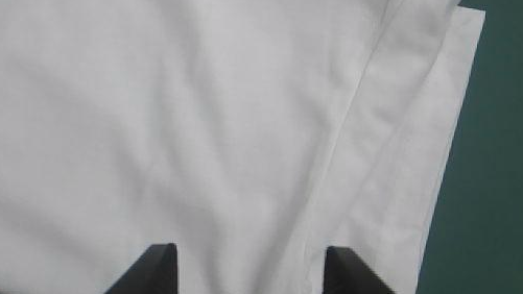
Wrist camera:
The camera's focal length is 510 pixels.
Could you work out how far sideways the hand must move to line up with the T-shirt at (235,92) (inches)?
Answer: Left: 0.3 inches
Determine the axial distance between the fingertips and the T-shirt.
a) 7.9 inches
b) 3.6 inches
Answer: a
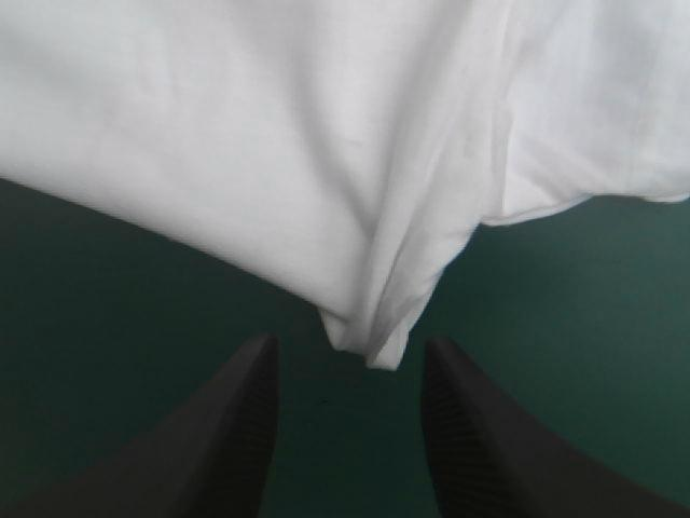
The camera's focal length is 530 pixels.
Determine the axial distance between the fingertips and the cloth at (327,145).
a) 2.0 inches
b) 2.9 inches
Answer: a
